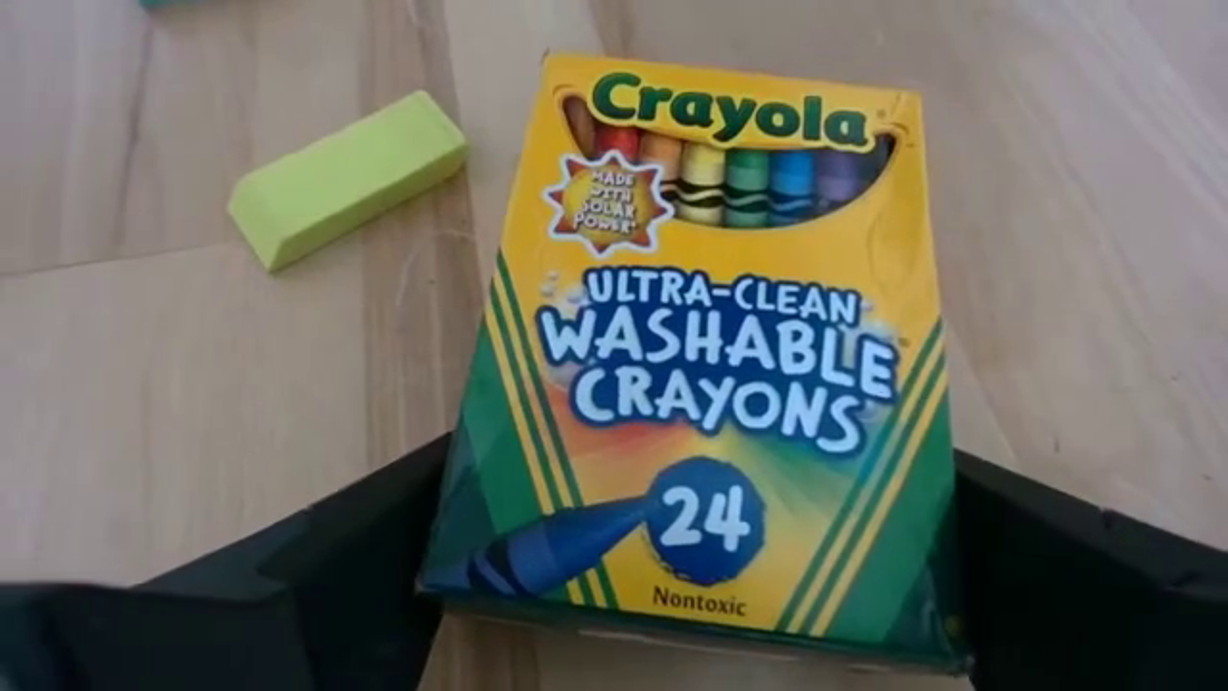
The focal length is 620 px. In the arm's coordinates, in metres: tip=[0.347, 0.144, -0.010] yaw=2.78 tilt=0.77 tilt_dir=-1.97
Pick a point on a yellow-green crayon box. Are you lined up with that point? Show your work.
Yellow-green crayon box: pixel (701, 478)
Going straight down, the gripper lands at: (677, 454)
Gap right in the image ≈ 0.000 m
Gap up in the image ≈ -0.009 m
Image right, in the arm's axes = (cos(yaw), sin(yaw)) = (cos(2.78), sin(2.78)) = (-0.935, 0.354)
Image up, in the arm's axes = (-sin(yaw), cos(yaw)) = (-0.354, -0.935)
Move = gap right · image right + gap up · image up = 0.000 · (-0.935, 0.354) + (-0.009) · (-0.354, -0.935) = (0.003, 0.008) m
Goal = tip + move = (0.347, 0.144) + (0.003, 0.008) = (0.350, 0.152) m
Distance to move = √(0.003² + 0.008²) = 0.009 m
Lined up (within 0.02 m)? 0.009 < 0.02, so yes
